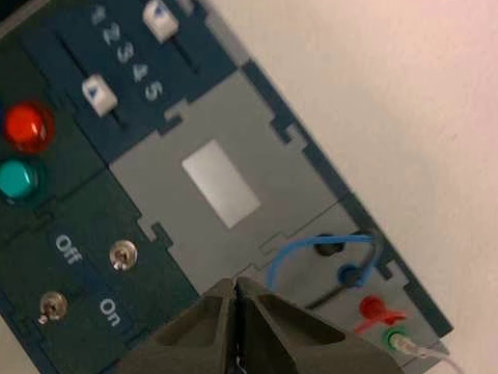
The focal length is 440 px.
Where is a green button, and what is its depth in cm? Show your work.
Pixel: (20, 179)
Endpoints: (17, 159), (17, 201)
Apparent size = 201 - 159 = 42 px
Actual size ≈ 2.5 cm
Distance from the camera = focal length * actual size / apparent size = 440 * 2.5 / 42 = 26.2 cm
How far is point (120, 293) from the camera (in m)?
0.268
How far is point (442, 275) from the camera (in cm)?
33.7
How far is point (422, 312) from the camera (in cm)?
25.2
